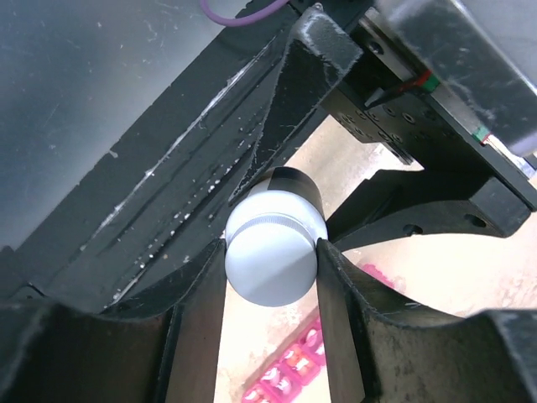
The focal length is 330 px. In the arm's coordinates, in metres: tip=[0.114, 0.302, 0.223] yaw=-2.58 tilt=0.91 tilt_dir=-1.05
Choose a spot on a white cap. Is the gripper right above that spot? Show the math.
White cap: pixel (274, 228)
Going straight down, the gripper lands at: (272, 246)
Offset right in the picture ≈ 0.000 m
Offset up in the picture ≈ 0.008 m
Picture right, in the arm's axes = (cos(yaw), sin(yaw)) = (cos(-2.58), sin(-2.58)) = (-0.846, -0.533)
Picture up, in the arm's axes = (-sin(yaw), cos(yaw)) = (0.533, -0.846)
Move = offset right · picture right + offset up · picture up = 0.000 · (-0.846, -0.533) + 0.008 · (0.533, -0.846) = (0.004, -0.007) m
Goal = tip + move = (0.114, 0.302) + (0.004, -0.007) = (0.118, 0.295) m
Length of the move = √(0.004² + (-0.007)²) = 0.008 m
Lined up (within 0.02 m)? 0.008 < 0.02, so yes
